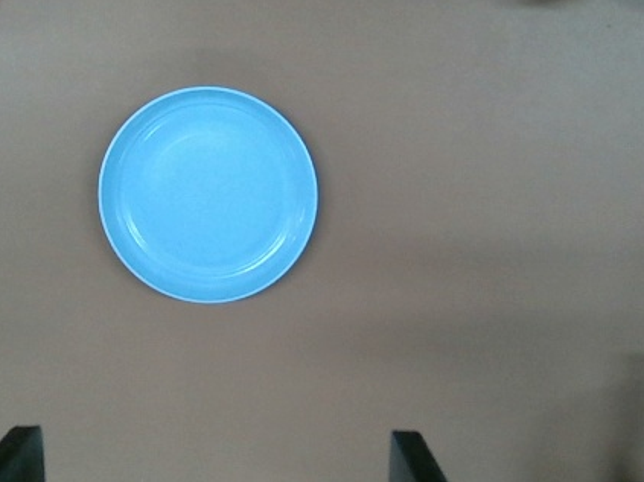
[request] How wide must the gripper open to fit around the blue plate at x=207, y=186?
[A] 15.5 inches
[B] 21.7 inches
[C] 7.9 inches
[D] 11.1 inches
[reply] C
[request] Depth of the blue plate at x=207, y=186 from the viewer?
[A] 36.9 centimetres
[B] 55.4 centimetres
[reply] B
